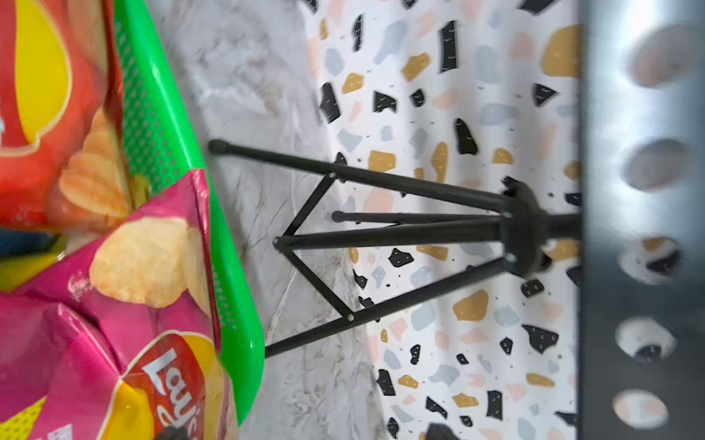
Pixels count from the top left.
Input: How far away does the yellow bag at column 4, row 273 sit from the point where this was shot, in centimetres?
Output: The distance from the camera to the yellow bag at column 4, row 273 is 17.8 cm.
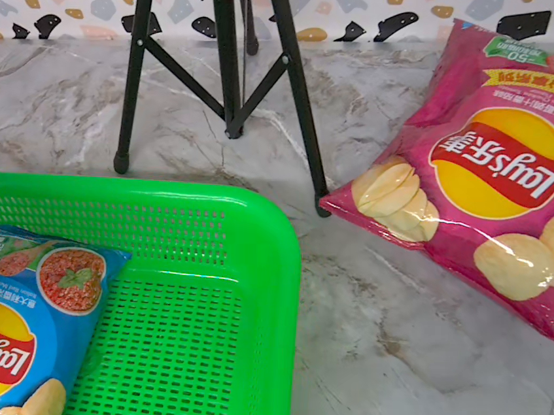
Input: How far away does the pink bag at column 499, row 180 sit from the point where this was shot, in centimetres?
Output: The distance from the camera to the pink bag at column 499, row 180 is 40.1 cm.
